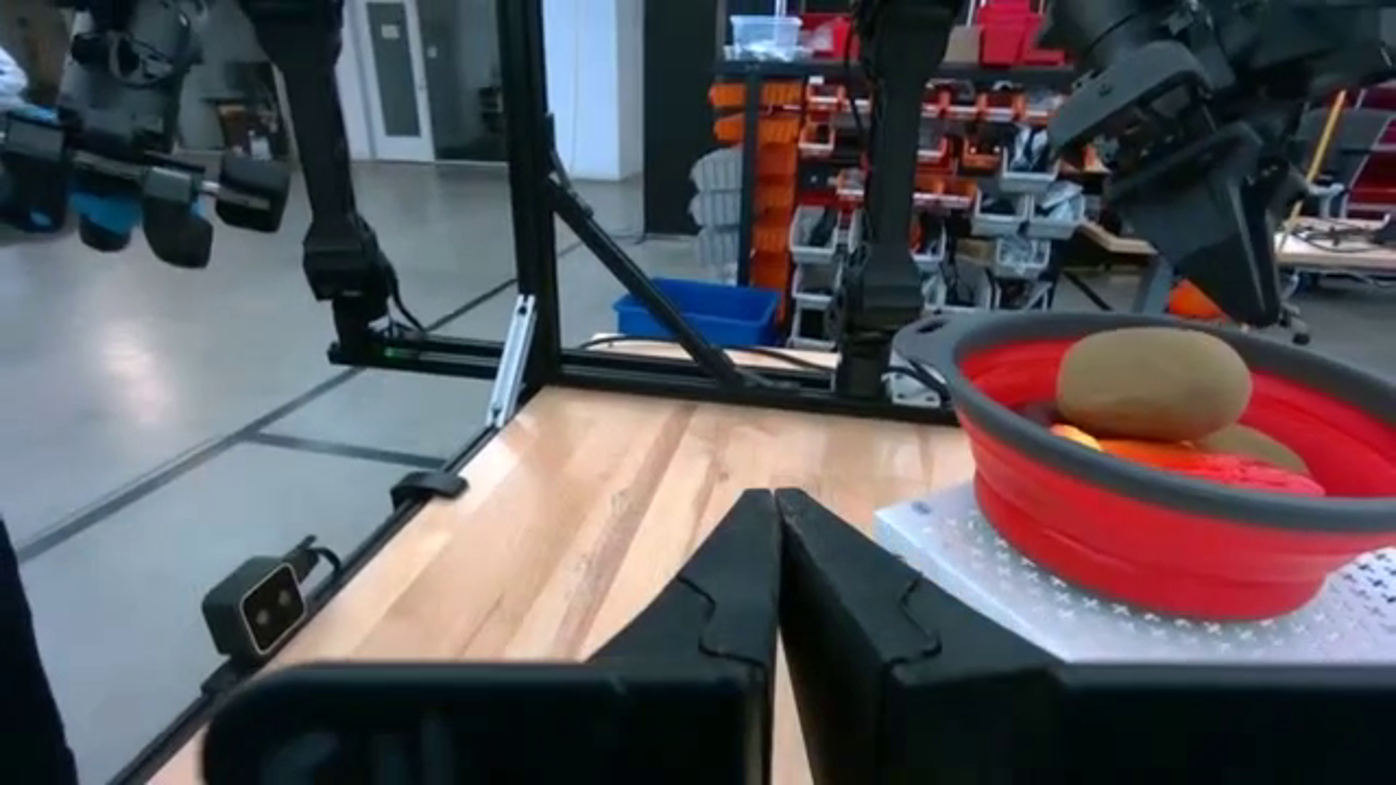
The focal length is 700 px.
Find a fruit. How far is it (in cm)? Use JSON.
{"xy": [1150, 380], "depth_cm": 29.1}
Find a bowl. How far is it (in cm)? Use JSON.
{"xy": [1200, 548], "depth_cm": 24.4}
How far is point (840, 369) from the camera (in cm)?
76.3
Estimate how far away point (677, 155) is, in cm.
450.2
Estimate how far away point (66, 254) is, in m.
4.491
